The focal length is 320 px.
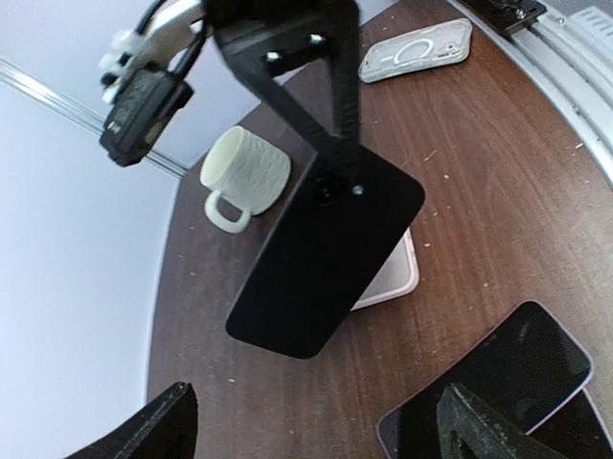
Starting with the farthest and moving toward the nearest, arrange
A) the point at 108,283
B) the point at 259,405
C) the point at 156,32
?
the point at 108,283 > the point at 259,405 > the point at 156,32

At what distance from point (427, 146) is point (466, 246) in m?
0.112

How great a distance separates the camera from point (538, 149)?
209 mm

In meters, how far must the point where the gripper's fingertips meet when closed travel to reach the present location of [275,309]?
0.111

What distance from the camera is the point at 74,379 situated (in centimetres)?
42.8

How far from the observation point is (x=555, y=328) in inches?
6.11

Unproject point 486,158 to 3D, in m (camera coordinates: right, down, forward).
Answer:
(0.145, -0.069, 0.241)

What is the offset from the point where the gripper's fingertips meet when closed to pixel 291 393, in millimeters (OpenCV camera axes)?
(-24, 95, 191)

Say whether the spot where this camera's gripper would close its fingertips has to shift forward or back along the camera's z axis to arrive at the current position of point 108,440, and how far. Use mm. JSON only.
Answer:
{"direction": "back", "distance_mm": 38}

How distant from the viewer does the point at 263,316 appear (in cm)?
20.2

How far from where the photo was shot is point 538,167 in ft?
0.673

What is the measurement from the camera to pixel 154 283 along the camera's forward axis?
25.28 inches

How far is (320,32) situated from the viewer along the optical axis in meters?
0.126

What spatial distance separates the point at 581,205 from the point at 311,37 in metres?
0.207

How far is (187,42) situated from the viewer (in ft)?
0.411

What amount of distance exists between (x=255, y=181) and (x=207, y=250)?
0.178 meters

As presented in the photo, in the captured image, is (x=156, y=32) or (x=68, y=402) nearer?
(x=156, y=32)

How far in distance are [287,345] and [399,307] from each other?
9.5cm

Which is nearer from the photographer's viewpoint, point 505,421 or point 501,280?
point 505,421

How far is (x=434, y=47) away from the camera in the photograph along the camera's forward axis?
1.035 feet

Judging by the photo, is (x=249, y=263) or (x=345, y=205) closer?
(x=345, y=205)

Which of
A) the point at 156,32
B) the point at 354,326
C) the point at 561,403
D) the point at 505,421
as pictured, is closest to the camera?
the point at 505,421

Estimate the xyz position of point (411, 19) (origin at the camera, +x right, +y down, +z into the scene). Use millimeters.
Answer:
(142, -324, 385)

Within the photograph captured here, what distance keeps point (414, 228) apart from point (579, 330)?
158 mm

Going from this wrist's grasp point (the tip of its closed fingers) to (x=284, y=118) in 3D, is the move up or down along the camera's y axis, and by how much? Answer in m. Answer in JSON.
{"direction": "up", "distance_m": 0.110}

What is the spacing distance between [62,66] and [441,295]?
845mm

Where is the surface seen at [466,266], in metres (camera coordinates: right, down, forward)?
(0.113, 0.020, 0.222)
